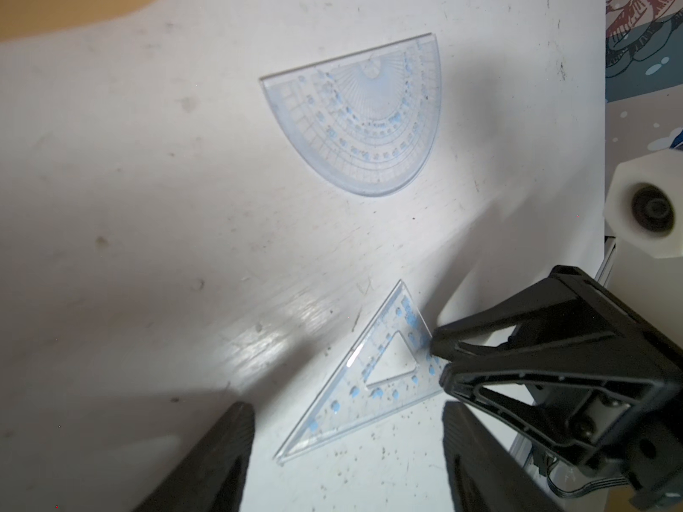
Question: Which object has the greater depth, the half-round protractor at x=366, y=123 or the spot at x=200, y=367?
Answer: The half-round protractor at x=366, y=123 is further away.

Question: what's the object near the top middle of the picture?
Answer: a clear half-round protractor

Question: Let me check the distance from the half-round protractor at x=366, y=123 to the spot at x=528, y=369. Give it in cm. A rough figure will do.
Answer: Close to 13 centimeters.

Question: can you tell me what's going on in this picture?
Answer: a clear protractor and a clear triangle set square lie on a scuffed white surface, with black robot gripper parts reaching in from the right and bottom.

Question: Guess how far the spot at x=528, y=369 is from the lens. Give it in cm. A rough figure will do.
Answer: 13 centimeters, roughly.

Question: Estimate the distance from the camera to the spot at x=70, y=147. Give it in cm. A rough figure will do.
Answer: Somewhere near 7 centimeters.

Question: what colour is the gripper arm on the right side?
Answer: black

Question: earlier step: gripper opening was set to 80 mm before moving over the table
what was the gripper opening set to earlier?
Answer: it was set to 80 mm.

